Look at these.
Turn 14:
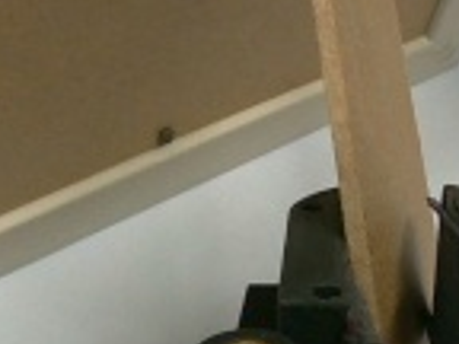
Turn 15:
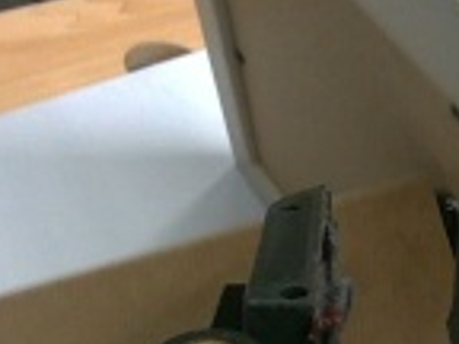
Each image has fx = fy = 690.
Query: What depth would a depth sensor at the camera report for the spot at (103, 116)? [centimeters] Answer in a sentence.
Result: The z-distance from the camera to the spot at (103, 116) is 35.3 cm.
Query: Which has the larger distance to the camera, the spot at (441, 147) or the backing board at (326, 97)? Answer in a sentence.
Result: Between the spot at (441, 147) and the backing board at (326, 97), the object deeper in the scene is the backing board at (326, 97).
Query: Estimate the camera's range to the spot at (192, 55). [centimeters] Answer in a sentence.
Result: The spot at (192, 55) appears at a camera distance of 40.6 cm.
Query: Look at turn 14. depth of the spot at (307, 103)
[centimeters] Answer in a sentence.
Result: From the look of it, the spot at (307, 103) is 22.7 cm from the camera.
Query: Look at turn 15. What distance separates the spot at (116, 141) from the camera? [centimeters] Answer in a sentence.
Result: Looking through the camera, the spot at (116, 141) is about 34.2 cm away.
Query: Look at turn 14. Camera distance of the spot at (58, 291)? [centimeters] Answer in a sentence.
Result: The distance from the camera to the spot at (58, 291) is 20.1 cm.
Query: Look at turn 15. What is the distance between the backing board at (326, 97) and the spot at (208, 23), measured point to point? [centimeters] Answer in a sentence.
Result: The backing board at (326, 97) and the spot at (208, 23) are 7.9 cm apart.
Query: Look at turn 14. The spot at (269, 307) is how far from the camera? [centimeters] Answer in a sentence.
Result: The depth of the spot at (269, 307) is 8.8 cm.
